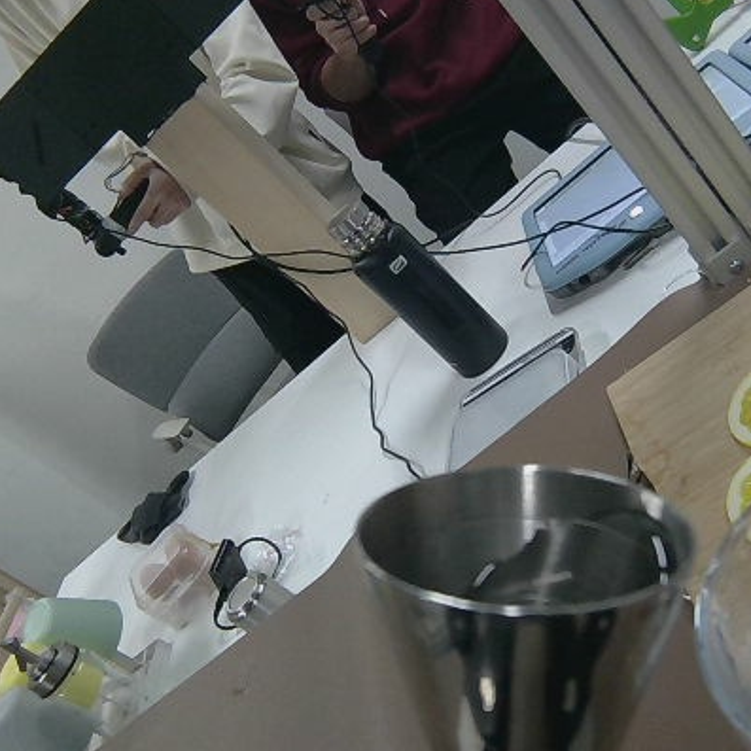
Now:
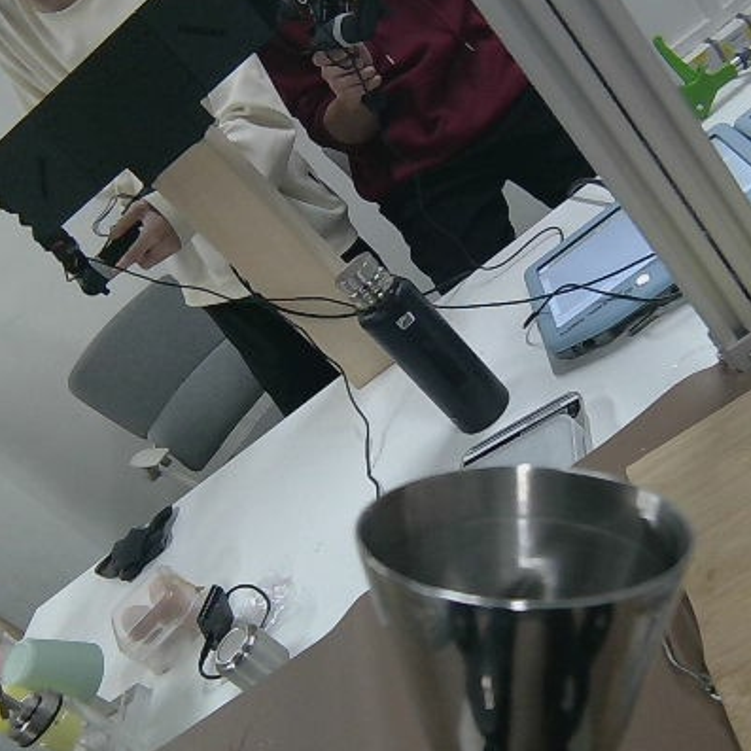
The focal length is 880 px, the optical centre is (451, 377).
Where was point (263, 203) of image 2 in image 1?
[257, 159]
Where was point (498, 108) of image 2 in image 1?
[496, 58]
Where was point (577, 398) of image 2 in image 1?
[572, 333]
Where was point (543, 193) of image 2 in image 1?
[544, 141]
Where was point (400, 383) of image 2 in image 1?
[402, 335]
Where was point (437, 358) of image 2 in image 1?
[432, 302]
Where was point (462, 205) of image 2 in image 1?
[464, 157]
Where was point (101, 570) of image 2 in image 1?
[122, 535]
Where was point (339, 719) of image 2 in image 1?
[335, 650]
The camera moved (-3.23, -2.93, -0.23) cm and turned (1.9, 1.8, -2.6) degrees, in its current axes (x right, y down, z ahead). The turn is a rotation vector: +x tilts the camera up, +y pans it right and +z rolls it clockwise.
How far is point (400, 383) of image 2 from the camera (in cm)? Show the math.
In image 1: (402, 335)
Lens distortion: small
With the camera's turn undone = (402, 335) rotated by (-1.9, -1.8, 2.6) degrees = (376, 361)
Disparity in x = 376 − 400 = -24 px
Pixels from centre = 376 − 451 = -75 px
Depth = (focal length × move right − pixels from centre × move ahead) / disparity = (880 × (-3.23) − (-75) × (-0.23)) / (-24) = (-2842.4 − 17.25) / (-24) = -2859.65 / (-24) = 119.2 cm
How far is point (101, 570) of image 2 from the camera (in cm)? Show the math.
In image 1: (122, 535)
Lens distortion: small
With the camera's turn undone = (122, 535) rotated by (-1.9, -1.8, 2.6) degrees = (80, 551)
Disparity in x = 80 − 101 = -21 px
Pixels from centre = 80 − 451 = -371 px
Depth = (focal length × move right − pixels from centre × move ahead) / disparity = (880 × (-3.23) − (-371) × (-0.23)) / (-21) = (-2842.4 − 85.33) / (-21) = -2927.73 / (-21) = 139.4 cm
